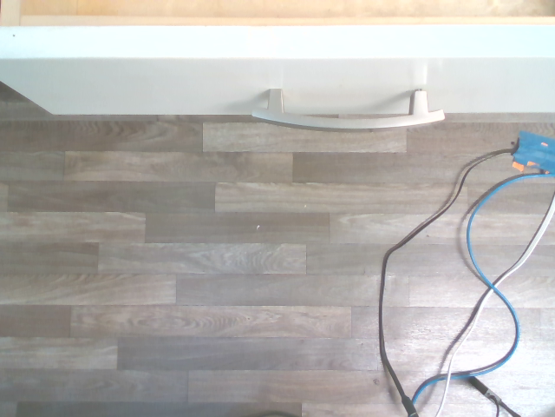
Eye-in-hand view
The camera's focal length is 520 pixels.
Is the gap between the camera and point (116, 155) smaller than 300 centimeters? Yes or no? Yes.
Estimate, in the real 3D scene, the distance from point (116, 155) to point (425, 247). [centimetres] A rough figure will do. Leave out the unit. 69
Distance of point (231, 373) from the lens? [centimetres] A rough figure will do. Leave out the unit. 110
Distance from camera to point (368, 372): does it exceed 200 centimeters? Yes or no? No.
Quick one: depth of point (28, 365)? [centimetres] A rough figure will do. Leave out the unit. 110
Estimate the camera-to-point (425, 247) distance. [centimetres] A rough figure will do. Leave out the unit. 111
